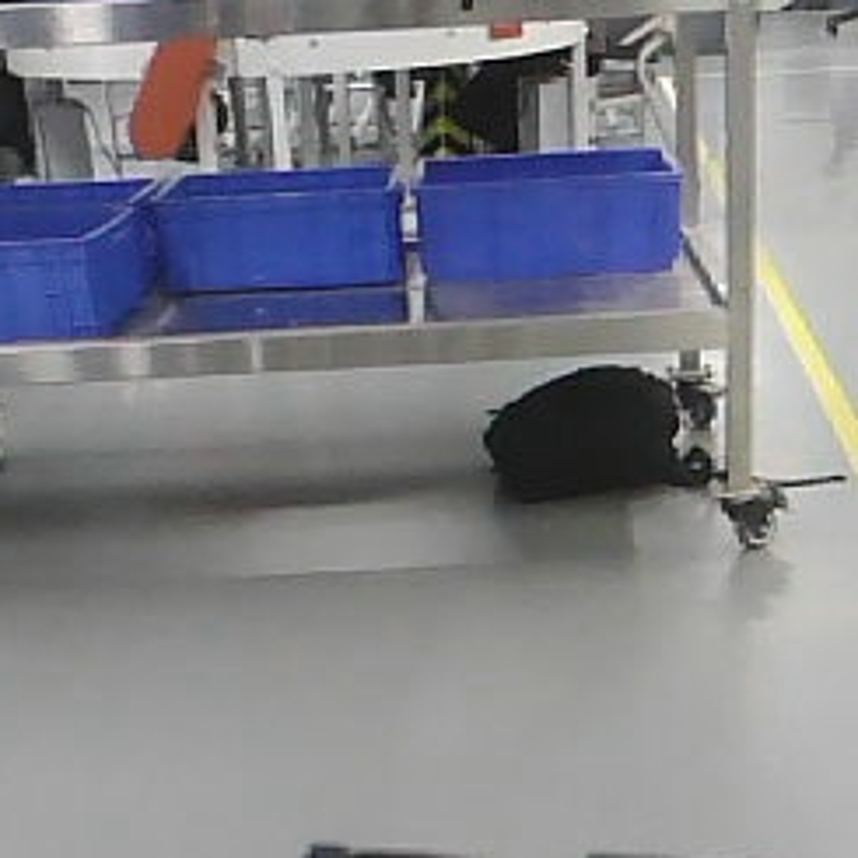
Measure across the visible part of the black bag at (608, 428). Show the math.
Physical size ≈ 33.4 cm
Edges: (484, 445), (678, 419)
Size in pixels = √((678 - 484)² + (445 - 419)²) = 196 px
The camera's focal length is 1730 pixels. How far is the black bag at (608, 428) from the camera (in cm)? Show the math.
Depth = focal length × physical size / size in pixels = 1730 × 33.4 / 196 = 294.8 cm
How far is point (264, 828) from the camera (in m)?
1.975
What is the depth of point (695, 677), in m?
2.283
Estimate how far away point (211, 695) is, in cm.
230.8
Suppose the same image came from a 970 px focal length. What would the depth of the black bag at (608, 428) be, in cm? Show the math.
Depth = focal length × physical size / size in pixels = 970 × 33.4 / 196 = 165.3 cm
